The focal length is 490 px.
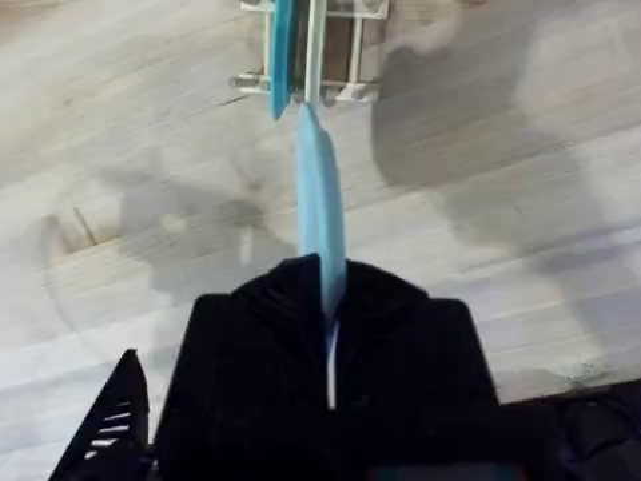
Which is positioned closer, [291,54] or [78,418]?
[291,54]

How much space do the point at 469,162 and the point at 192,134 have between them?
26.4 centimetres

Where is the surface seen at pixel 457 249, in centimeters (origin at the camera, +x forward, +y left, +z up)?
(46.7, -13.1, -0.8)

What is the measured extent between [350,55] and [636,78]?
23.6 cm

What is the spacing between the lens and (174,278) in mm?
535

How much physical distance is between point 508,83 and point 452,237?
145mm

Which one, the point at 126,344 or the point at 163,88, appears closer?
the point at 163,88

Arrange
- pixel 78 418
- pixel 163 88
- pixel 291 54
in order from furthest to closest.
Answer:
1. pixel 78 418
2. pixel 163 88
3. pixel 291 54

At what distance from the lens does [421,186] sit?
1.491 feet

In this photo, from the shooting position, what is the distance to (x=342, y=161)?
1.513 ft

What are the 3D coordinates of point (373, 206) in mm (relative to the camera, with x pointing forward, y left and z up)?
(469, -51, 33)

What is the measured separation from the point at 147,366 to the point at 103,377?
0.065 metres

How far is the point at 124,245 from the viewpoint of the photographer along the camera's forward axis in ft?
1.747

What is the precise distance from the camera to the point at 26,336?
59.8 cm

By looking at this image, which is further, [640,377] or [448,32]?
[640,377]

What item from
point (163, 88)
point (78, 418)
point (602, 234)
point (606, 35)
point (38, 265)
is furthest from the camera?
point (78, 418)

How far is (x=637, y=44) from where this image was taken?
1.270 feet

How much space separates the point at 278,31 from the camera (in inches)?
12.71

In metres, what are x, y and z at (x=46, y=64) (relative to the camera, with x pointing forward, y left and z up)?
(0.483, 0.272, 0.174)

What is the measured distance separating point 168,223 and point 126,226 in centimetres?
5.0

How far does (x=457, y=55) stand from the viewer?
41.3 centimetres

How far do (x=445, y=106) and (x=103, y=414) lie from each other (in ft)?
1.154

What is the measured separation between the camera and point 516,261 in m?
0.461
